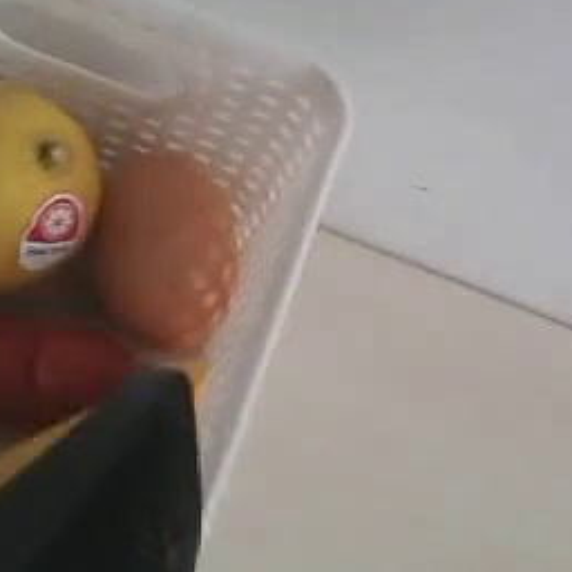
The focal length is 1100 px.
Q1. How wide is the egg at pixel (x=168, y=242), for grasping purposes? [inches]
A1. 1.5 in

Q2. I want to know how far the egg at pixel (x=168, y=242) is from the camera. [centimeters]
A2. 30.9 cm

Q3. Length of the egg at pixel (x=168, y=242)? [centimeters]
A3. 5.9 cm

